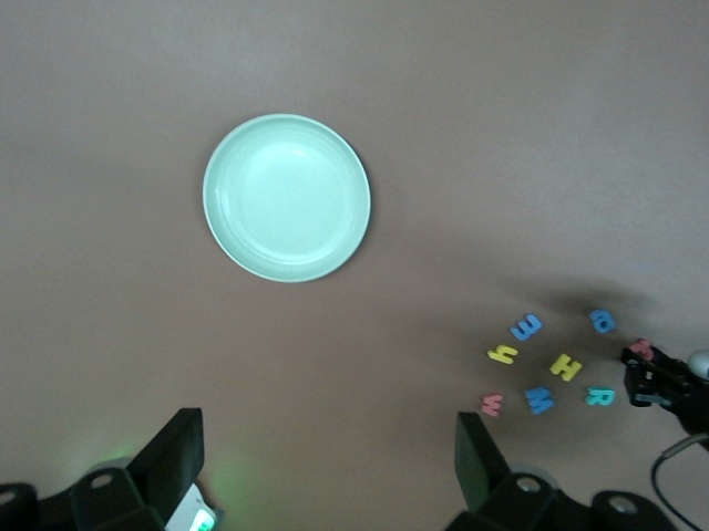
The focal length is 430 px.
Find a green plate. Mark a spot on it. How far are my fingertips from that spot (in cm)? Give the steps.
Where the fingertips would meet: at (331, 432), depth ≈ 16.4 cm
Green plate: at (288, 198), depth ≈ 53.1 cm
Forward = object depth - fingertip depth = 53.1 - 16.4 = 36.7 cm
Right of the fingertips ≈ -7.5 cm
Down from the fingertips ≈ -15.1 cm
Distance = sqrt(forward^2 + right^2 + down^2) = sqrt(36.7^2 + (-7.5)^2 + (-15.1)^2) = 40.4 cm
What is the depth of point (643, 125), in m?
0.511
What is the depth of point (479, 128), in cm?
51.1
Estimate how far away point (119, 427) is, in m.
0.630
